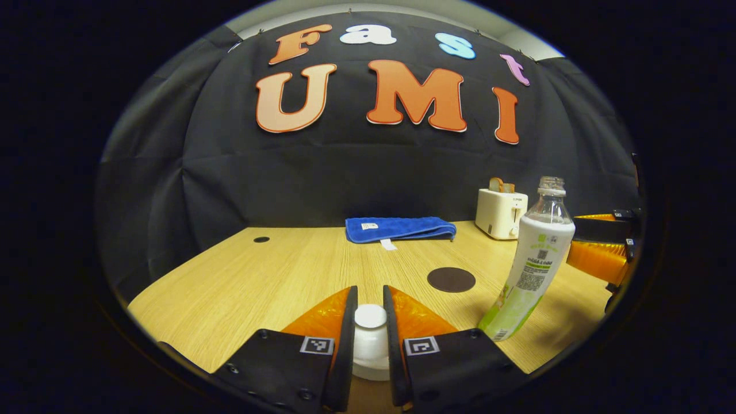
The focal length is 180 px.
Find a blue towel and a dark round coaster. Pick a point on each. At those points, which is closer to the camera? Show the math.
Blue towel: at (366, 229), depth: about 59.0 cm
Dark round coaster: at (451, 279), depth: about 31.7 cm
Comparison: 31.7 < 59.0
Closer to the camera: dark round coaster
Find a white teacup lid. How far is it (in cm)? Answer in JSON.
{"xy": [369, 312], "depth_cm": 10.2}
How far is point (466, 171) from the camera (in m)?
0.596
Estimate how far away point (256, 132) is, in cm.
50.2
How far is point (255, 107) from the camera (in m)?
0.467
